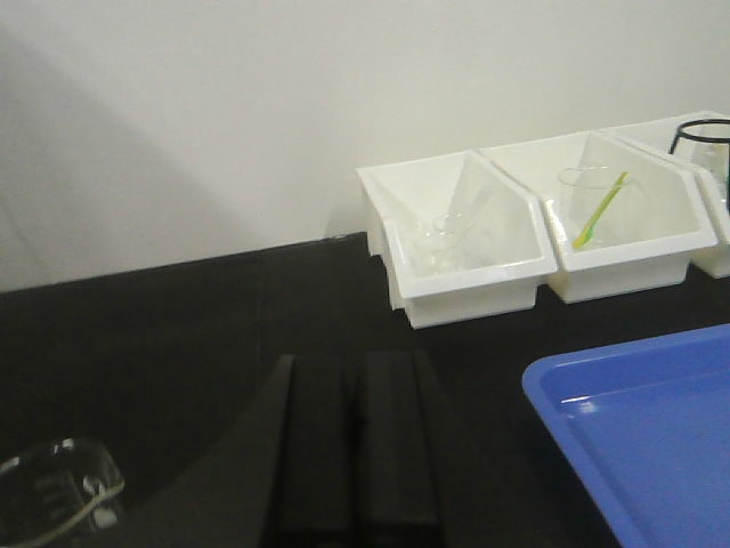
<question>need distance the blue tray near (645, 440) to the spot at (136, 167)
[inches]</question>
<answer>approximately 25 inches</answer>
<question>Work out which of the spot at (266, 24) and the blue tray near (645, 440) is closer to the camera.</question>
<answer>the blue tray near (645, 440)</answer>
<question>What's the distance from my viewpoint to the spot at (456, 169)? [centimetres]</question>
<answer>approximately 72 centimetres</answer>
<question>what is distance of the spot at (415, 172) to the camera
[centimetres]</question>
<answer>approximately 72 centimetres</answer>
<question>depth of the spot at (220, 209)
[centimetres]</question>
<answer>approximately 77 centimetres</answer>
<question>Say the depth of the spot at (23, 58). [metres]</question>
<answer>approximately 0.66 metres</answer>
